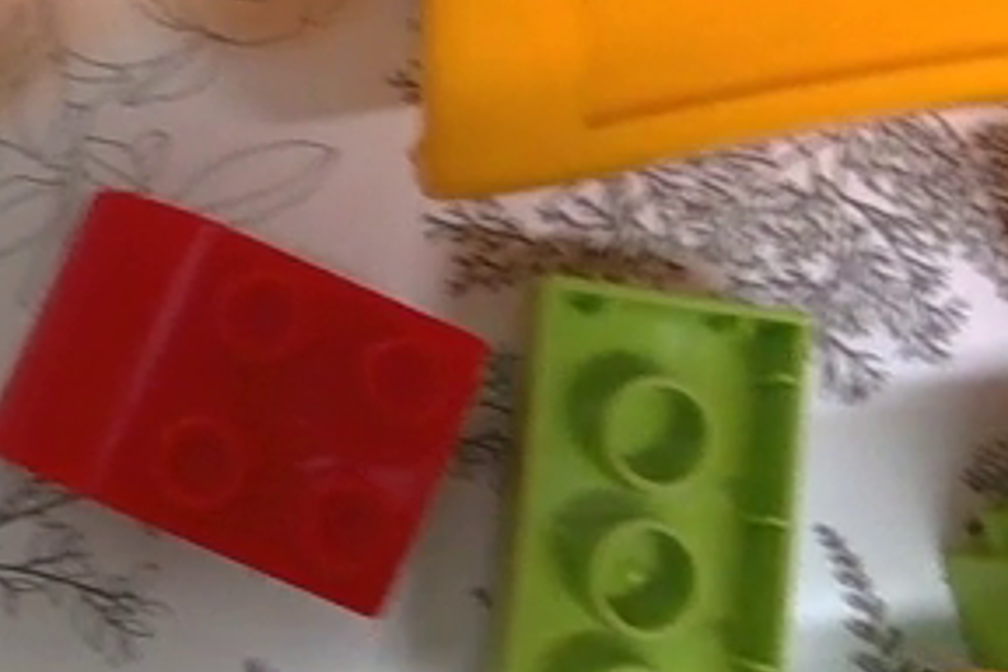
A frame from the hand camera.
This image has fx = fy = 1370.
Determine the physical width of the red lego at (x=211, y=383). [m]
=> Close to 0.031 meters.
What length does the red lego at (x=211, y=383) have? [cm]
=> It comes to about 4.7 centimeters.
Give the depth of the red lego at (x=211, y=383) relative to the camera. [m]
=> Roughly 0.142 meters.
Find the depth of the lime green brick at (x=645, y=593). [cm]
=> Looks like 15.4 centimeters.
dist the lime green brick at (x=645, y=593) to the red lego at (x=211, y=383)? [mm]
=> Just about 56 millimeters.
